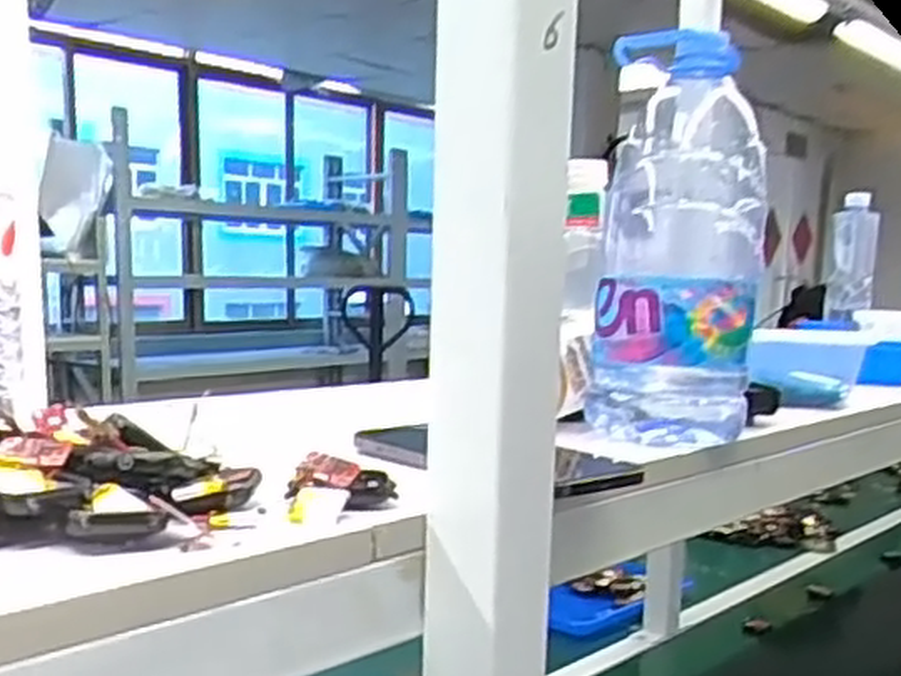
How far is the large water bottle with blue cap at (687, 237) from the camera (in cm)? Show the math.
Edges: (698, 28), (666, 445)
Actual size ~ 25.5 cm
Apparent size = sqrt((698 - 666)**2 + (445 - 28)**2) = 418 px
Focal length ~ 1010 px
Distance = focal length * actual size / apparent size = 1010 * 25.5 / 418 = 61.6 cm
